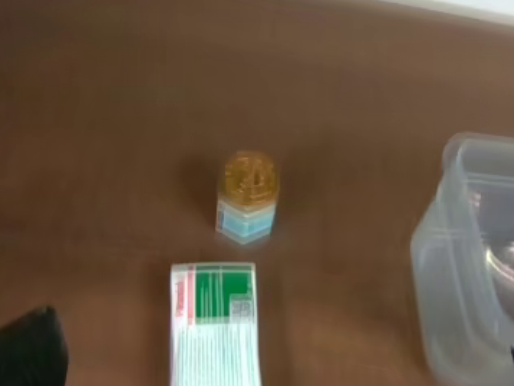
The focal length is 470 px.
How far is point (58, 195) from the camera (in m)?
0.331
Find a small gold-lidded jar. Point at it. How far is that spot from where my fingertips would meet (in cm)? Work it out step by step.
Where the fingertips would meet: pixel (291, 329), depth ≈ 9.5 cm
Small gold-lidded jar: pixel (247, 188), depth ≈ 30.1 cm
Ahead = object depth - fingertip depth = 30.1 - 9.5 = 20.6 cm
Right of the fingertips ≈ -3.0 cm
Down from the fingertips ≈ -1.8 cm
Straight-line distance = sqrt(ahead^2 + right^2 + down^2) = sqrt(20.6^2 + (-3.0)^2 + (-1.8)^2) = 20.9 cm
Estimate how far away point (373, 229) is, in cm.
35.9
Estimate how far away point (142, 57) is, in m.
0.442
